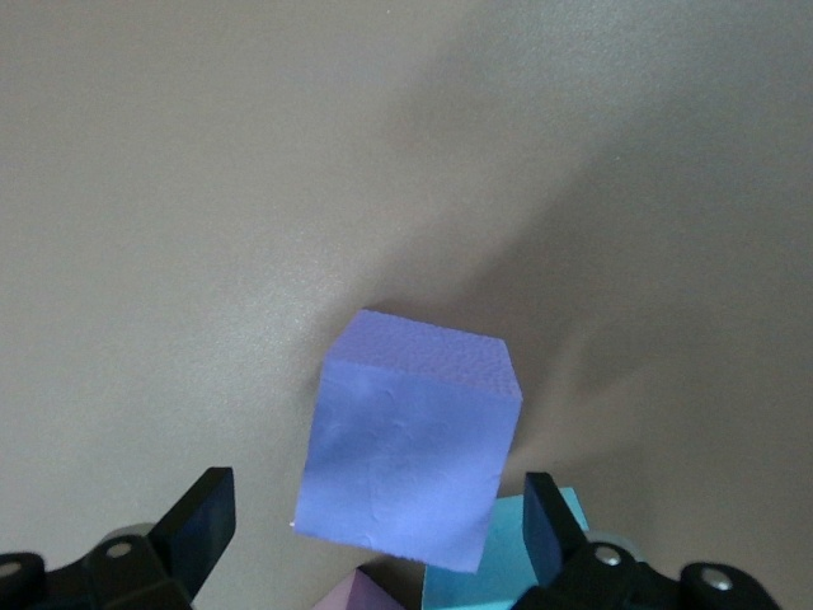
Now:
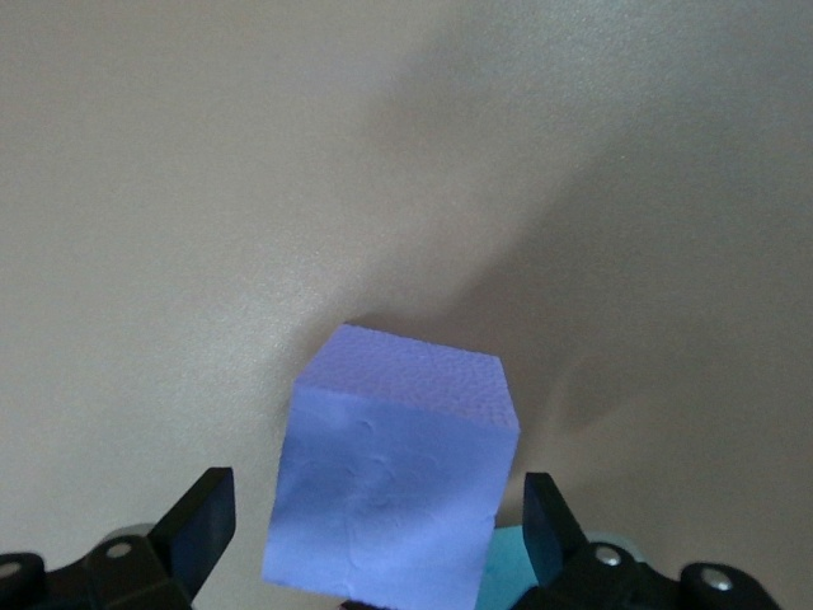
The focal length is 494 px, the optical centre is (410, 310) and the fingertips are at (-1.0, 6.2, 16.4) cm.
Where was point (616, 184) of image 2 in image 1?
[612, 183]
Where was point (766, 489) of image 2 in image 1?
[747, 463]
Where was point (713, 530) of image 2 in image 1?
[698, 502]
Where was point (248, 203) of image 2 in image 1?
[276, 199]
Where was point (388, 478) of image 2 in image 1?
[407, 441]
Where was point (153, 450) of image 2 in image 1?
[186, 424]
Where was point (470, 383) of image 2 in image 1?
[478, 360]
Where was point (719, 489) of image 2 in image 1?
[704, 464]
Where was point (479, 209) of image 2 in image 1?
[487, 204]
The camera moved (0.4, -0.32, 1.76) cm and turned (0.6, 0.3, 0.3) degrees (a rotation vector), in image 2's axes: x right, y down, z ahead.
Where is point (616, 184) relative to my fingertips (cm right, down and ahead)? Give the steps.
In image 1: (612, 183)
Lens distortion: small
Corrected for the turn = (612, 183) rotated by (-0.6, -0.3, -0.3) degrees = (608, 188)
Shift in x = 608 − 616 = -8 px, too small to triangulate
Depth by eye ≈ 16.8 cm
Right of the camera = (x − centre x) × depth ÷ focal length = (616 − 410) × 16.8 ÷ 494 = 7.0 cm
Down from the camera = (y − centre y) × depth ÷ focal length = (184 − 310) × 16.8 ÷ 494 = -4.3 cm
From the fingertips = (right, down, depth) − fingertips = (7.0, -4.3, 16.8) − (-1.0, 6.2, 16.4) = (8.0, -10.5, 0.4) cm
Between the fingers? no
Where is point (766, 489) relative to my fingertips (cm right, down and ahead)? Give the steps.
In image 1: (747, 463)
Lens distortion: small
Corrected for the turn = (747, 463) rotated by (-0.6, -0.3, -0.3) degrees = (745, 466)
Shift in y = 466 − 489 = -23 px
Pixels from centre = 466 − 310 = 156 px
Depth = (focal length × move down − pixels from centre × move ahead) ÷ shift = (494 × (-0.32) − 156 × 1.76) ÷ (-23) = (-158.08 − 274.56) ÷ (-23) = -432.64 ÷ (-23) = 18.8 cm
Right of the camera ≈ 13.7 cm
Down from the camera ≈ 6.9 cm
From the fingertips = (right, down, depth) − fingertips = (13.7, 6.9, 18.8) − (-1.0, 6.2, 16.4) = (14.7, 0.7, 2.4) cm
Between the fingers? no
